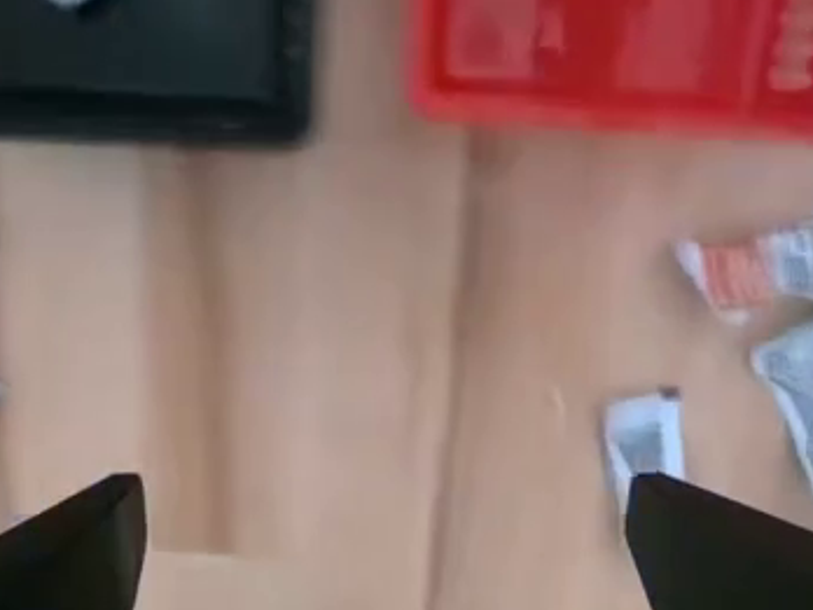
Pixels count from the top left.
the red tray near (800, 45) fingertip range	17 cm
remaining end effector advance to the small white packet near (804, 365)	12 cm
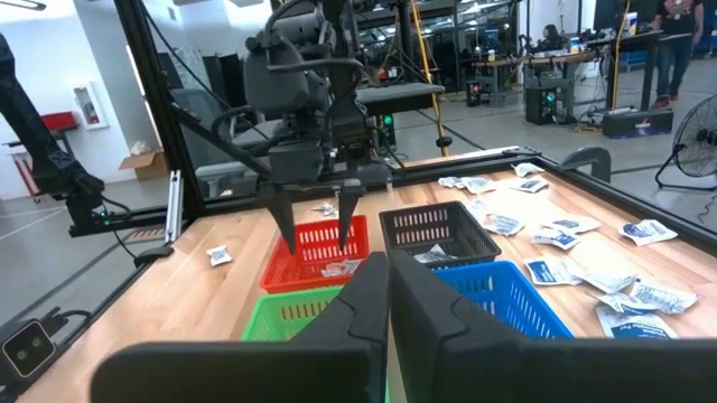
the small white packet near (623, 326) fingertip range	31 cm
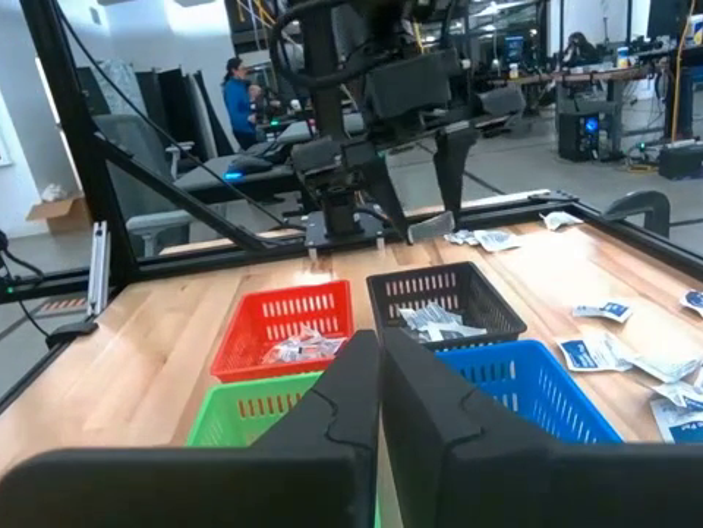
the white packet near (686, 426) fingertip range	31 cm
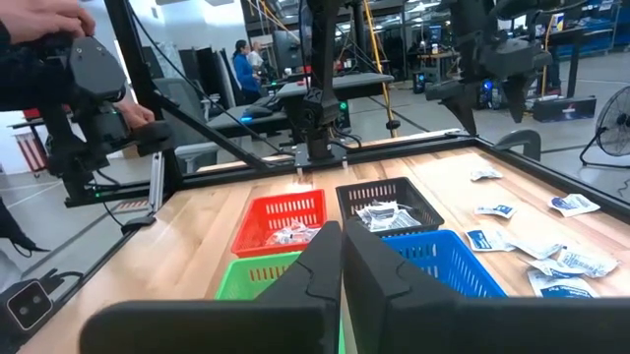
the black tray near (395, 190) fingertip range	39 cm
